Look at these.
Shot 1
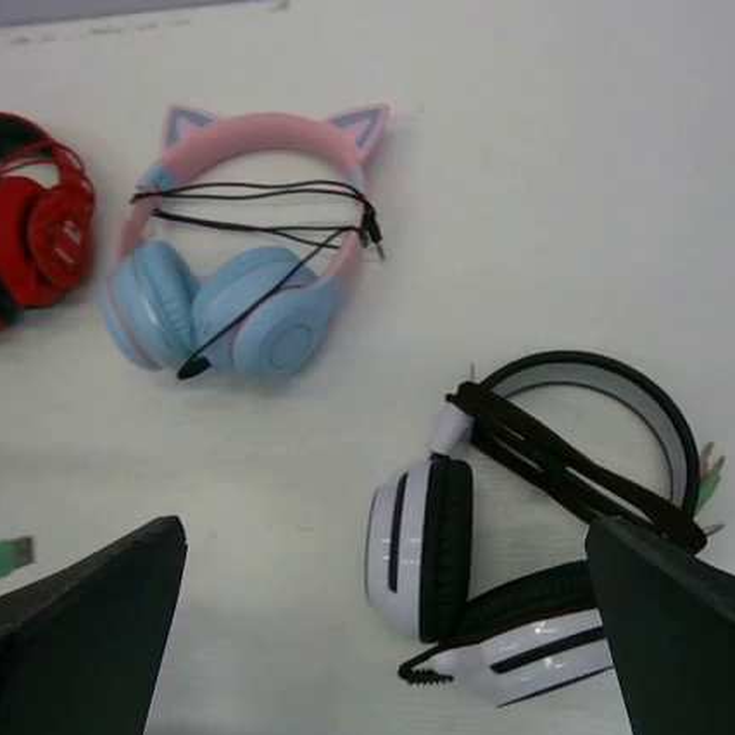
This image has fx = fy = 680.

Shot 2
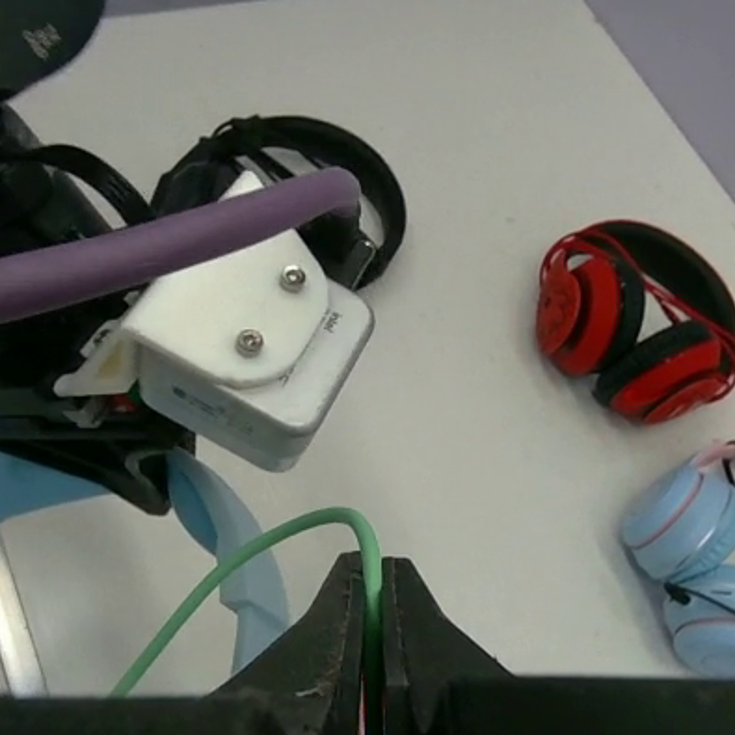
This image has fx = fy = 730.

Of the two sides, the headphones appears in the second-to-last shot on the left.
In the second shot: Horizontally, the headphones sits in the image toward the right.
